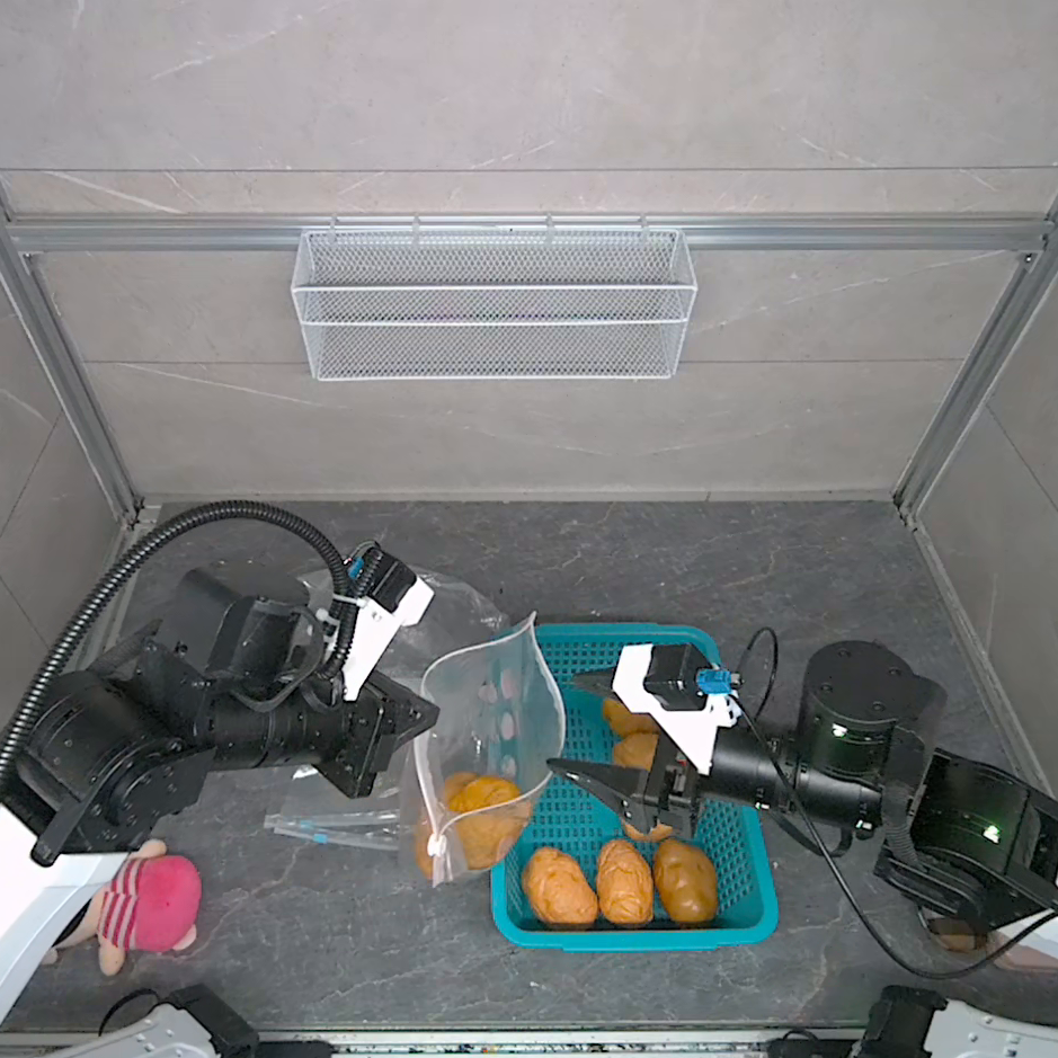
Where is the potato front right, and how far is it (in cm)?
(684, 878), 82.5 cm
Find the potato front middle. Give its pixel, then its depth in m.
(623, 885), 0.815 m
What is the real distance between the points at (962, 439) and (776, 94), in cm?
58.7
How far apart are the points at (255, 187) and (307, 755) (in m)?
0.69
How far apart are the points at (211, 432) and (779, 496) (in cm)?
84.5
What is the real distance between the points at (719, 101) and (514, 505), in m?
0.58
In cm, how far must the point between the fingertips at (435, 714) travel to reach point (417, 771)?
4.3
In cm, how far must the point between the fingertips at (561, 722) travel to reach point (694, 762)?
10.4
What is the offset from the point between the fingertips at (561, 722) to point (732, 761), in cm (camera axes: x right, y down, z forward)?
10.0, 1.2, -6.6
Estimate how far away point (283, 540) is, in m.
1.19
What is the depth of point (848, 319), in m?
1.05
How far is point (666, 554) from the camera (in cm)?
117.0
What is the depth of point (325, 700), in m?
0.50
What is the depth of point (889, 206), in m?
0.93
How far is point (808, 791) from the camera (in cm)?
49.3
